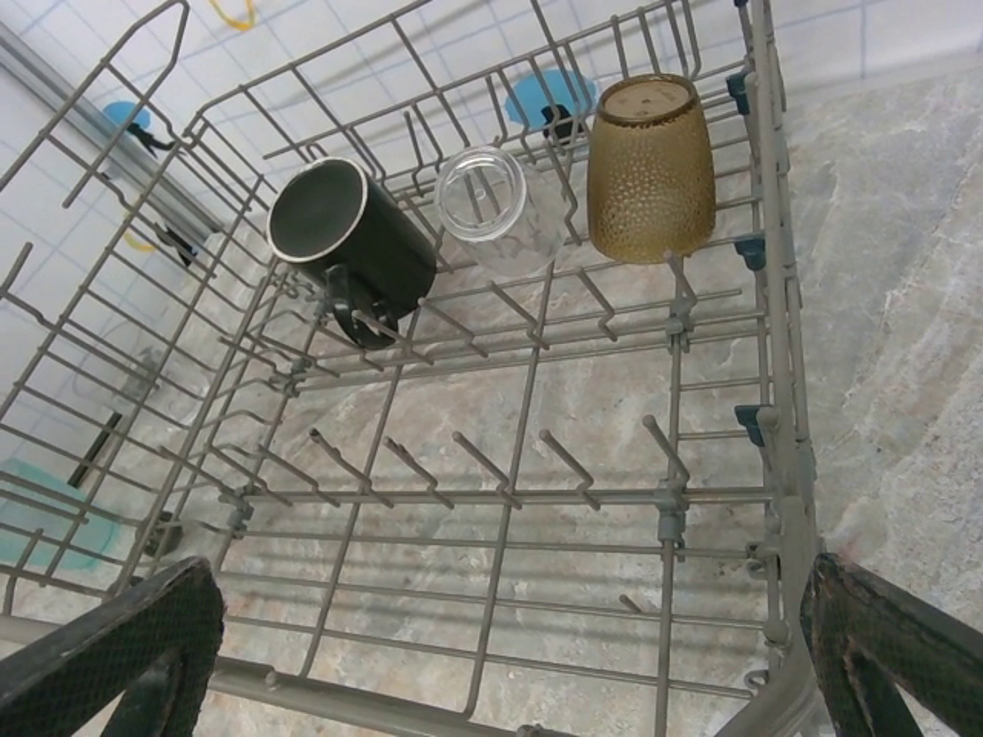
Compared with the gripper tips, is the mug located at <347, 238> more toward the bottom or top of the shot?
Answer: The mug located at <347, 238> is nearer the top of the shot than the gripper tips.
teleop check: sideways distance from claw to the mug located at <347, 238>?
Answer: From here, 3.9in to the left.
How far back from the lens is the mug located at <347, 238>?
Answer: Approximately 14.7in.
